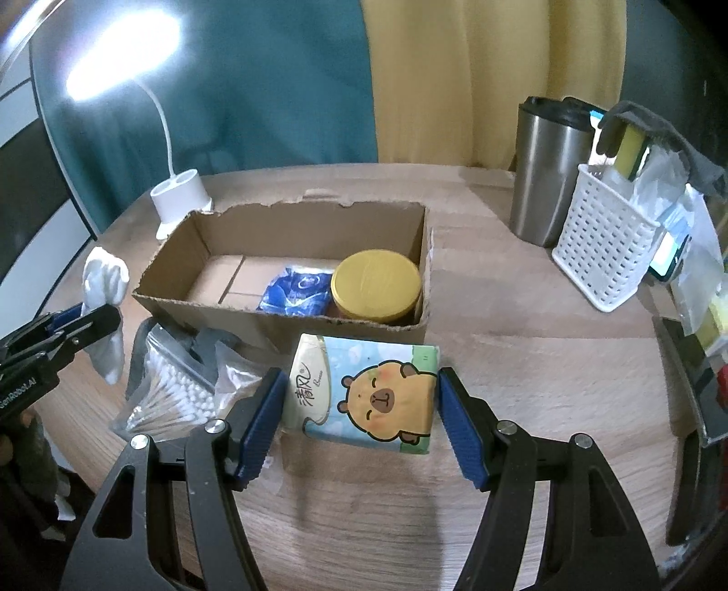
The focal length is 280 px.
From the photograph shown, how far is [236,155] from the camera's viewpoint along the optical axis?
0.473m

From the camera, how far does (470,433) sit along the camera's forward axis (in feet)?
0.244

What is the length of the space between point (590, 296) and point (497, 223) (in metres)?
0.147

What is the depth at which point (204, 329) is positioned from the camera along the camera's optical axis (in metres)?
0.199

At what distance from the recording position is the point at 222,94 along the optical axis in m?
0.357

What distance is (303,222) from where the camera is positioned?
25.5 cm

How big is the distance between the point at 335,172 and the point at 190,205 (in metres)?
0.248

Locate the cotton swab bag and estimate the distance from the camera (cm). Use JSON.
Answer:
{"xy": [169, 396], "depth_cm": 15.1}

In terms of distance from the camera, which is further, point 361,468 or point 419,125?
point 419,125

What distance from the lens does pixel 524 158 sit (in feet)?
0.754

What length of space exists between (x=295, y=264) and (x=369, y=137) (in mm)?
289

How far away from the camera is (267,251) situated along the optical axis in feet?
0.944

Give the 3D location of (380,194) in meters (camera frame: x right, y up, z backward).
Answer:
(0.025, 0.144, -0.377)

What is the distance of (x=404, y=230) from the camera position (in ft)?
0.794

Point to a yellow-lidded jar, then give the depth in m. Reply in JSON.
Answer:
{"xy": [376, 284], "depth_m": 0.171}

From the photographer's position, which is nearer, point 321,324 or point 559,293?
point 321,324

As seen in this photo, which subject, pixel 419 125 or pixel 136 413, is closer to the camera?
pixel 136 413

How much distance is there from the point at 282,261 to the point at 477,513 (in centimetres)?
28.6

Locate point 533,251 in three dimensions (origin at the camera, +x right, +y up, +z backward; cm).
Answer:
(19.6, 5.2, -27.4)

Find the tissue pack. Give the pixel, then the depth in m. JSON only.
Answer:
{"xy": [364, 393], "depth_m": 0.106}
